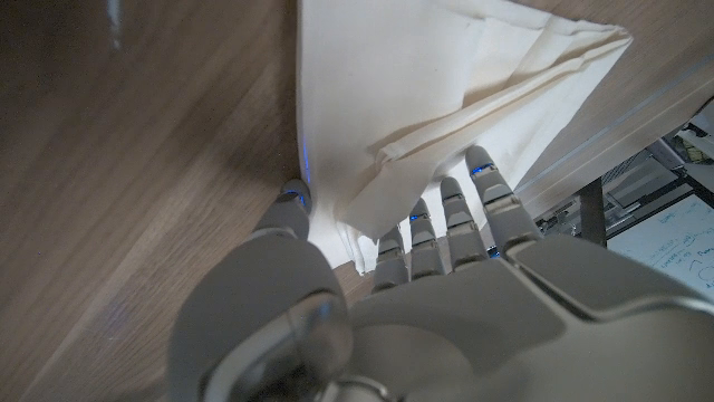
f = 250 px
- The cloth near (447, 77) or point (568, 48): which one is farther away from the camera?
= point (568, 48)
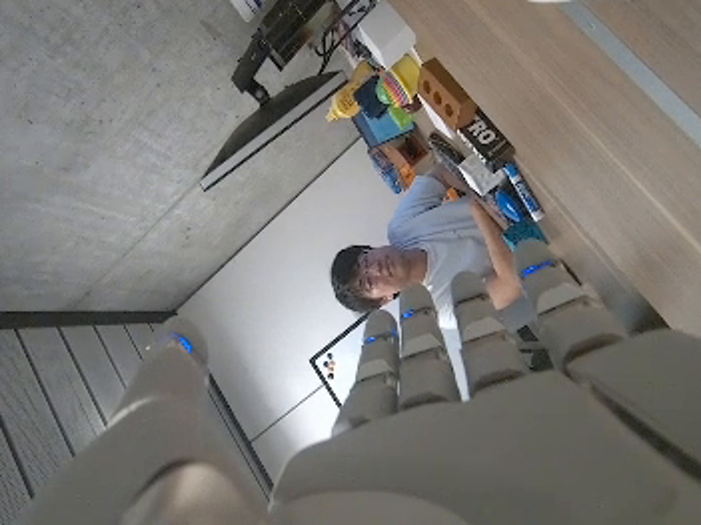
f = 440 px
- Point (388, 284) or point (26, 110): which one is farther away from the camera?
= point (388, 284)
